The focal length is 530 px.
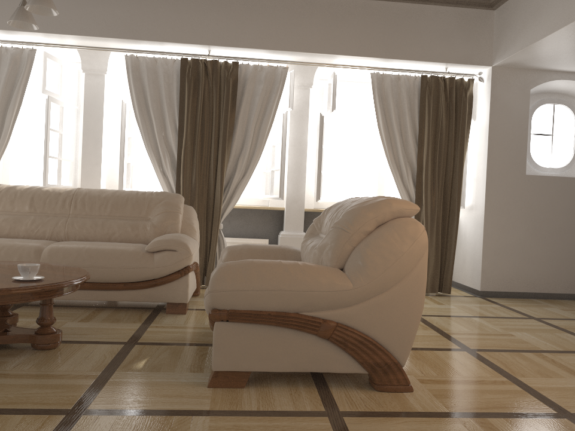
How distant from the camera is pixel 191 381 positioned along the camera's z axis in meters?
2.45

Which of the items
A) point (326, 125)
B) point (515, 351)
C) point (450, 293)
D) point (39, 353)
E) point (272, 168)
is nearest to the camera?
point (39, 353)

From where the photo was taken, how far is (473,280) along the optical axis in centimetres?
545

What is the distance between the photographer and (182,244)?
152 inches

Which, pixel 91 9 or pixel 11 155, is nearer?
pixel 91 9

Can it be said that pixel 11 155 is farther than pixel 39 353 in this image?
Yes

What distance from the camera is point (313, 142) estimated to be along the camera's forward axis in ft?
19.7

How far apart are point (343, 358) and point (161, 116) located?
356cm

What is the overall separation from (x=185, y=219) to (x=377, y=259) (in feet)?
8.14

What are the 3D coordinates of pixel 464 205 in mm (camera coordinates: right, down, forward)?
(1871, -108, 5581)

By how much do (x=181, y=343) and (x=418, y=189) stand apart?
313cm

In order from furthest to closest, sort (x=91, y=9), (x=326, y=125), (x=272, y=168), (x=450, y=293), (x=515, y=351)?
(x=326, y=125), (x=272, y=168), (x=450, y=293), (x=91, y=9), (x=515, y=351)

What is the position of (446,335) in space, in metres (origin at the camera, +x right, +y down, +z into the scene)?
(1.07, 0.81, 3.56)

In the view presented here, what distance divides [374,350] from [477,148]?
12.2ft

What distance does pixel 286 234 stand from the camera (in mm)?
5618

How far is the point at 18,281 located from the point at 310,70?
3.83m

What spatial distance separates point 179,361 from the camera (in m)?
2.74

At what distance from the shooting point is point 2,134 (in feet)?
16.5

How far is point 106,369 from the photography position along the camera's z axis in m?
2.57

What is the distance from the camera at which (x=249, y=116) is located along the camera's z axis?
5.25m

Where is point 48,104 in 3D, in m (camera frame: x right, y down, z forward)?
(-2.34, -1.09, 5.21)

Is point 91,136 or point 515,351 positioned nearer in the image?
point 515,351

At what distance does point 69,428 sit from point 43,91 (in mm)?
4189
